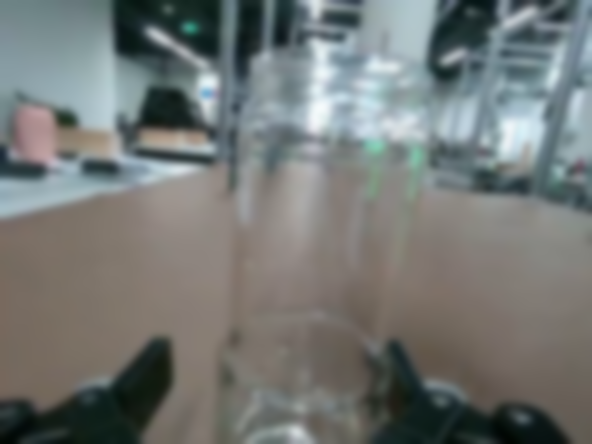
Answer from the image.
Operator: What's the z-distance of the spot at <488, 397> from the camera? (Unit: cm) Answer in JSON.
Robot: {"answer_cm": 20.8}
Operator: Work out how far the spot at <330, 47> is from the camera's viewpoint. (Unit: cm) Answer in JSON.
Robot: {"answer_cm": 8.2}
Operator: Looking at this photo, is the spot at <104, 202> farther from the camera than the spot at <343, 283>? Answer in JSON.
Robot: {"answer": true}
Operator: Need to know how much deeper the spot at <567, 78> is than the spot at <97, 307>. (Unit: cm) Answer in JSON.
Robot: {"answer_cm": 95.3}
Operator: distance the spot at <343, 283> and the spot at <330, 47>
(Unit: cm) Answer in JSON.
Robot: {"answer_cm": 5.9}
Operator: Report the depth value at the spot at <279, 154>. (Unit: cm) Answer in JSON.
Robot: {"answer_cm": 8.9}
